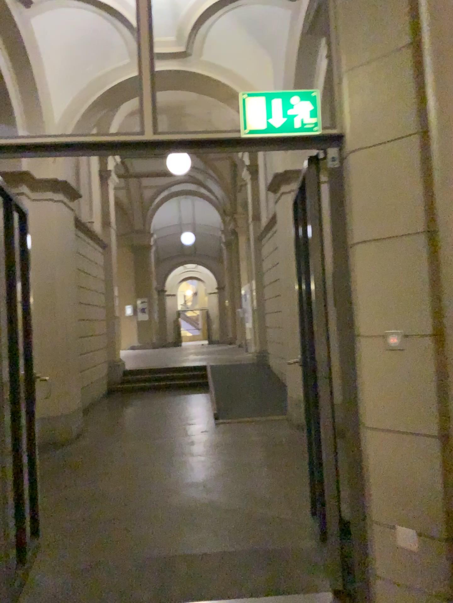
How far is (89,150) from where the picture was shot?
90.6 inches

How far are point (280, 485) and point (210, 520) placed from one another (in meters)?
0.79

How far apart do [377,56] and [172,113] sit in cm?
93

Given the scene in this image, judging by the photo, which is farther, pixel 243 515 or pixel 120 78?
pixel 243 515

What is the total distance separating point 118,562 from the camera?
9.12 ft

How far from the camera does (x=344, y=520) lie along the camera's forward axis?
234 centimetres

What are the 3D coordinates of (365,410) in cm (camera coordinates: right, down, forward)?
(61, 50, 220)

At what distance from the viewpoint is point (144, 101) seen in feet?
7.60

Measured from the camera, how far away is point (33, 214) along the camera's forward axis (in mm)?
3648

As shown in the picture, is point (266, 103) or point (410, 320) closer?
point (410, 320)

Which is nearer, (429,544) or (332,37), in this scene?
(429,544)

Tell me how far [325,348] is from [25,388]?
1.65 metres

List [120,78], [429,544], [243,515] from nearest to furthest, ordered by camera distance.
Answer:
[429,544] < [120,78] < [243,515]

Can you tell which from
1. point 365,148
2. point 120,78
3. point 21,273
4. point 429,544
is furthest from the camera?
point 21,273

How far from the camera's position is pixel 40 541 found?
3.03 metres

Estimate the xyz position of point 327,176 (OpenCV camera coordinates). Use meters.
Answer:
(0.50, -0.57, 2.44)

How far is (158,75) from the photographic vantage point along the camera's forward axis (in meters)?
2.34

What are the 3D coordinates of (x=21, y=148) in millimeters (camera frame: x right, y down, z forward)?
(-912, -655, 2250)

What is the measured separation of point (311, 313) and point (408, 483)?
1.03 metres

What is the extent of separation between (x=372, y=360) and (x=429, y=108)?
102 centimetres

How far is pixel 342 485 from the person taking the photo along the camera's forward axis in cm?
233

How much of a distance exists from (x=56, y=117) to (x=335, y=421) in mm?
1935

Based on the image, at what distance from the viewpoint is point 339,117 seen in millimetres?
2283
